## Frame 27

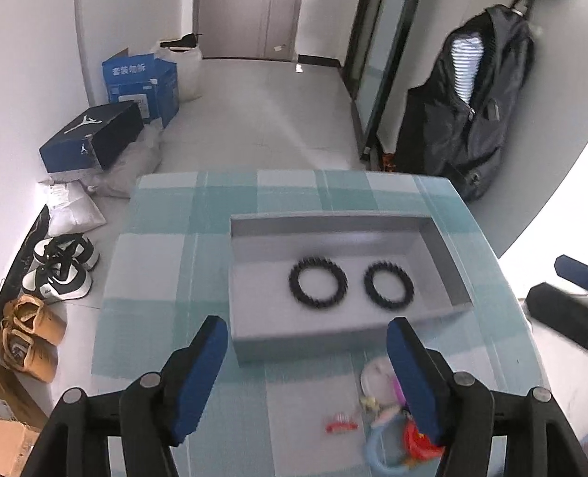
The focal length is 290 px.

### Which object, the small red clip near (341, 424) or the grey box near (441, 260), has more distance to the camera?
The grey box.

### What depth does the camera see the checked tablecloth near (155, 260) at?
Roughly 25.4 cm.

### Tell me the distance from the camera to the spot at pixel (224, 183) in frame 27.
Roughly 33.1 cm.

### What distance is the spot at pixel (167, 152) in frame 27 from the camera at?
Roughly 108.3 cm.

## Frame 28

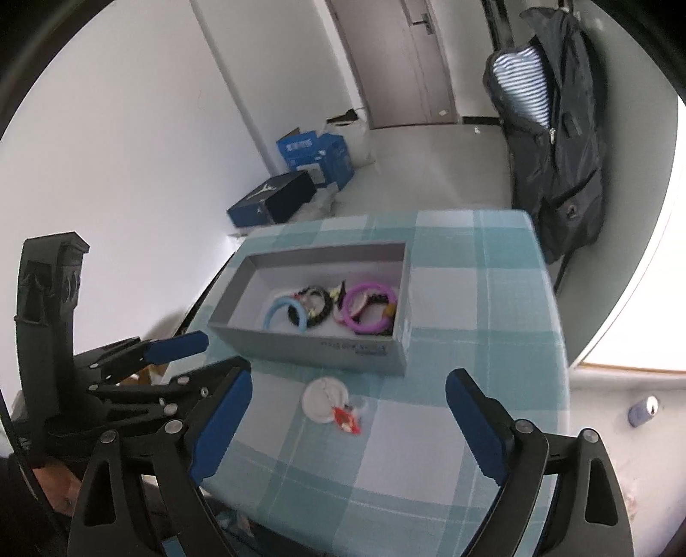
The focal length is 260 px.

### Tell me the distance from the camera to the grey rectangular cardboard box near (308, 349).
Roughly 20.8 cm.

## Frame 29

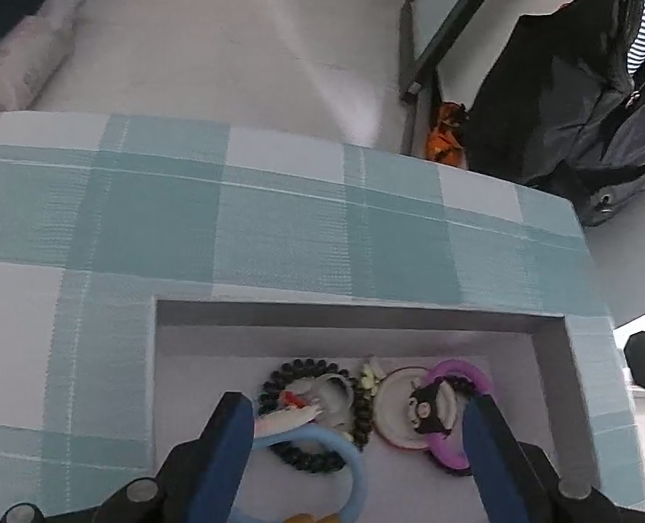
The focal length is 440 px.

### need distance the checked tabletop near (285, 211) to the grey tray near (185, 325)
Roughly 10.5 cm.

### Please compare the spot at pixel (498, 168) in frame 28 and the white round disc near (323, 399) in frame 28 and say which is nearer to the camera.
The white round disc near (323, 399) in frame 28.

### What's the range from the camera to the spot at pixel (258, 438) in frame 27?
Roughly 17.0 cm.

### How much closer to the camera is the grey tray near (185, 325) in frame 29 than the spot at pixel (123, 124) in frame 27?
67.4 cm.

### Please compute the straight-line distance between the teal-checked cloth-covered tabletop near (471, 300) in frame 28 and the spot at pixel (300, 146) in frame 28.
Roughly 133.3 cm.

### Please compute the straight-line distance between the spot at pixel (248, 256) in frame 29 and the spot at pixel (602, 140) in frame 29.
Roughly 40.5 cm.

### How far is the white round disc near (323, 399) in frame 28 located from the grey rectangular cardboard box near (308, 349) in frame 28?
Roughly 4.8 cm.

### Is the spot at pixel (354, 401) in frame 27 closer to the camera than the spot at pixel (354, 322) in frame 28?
Yes.

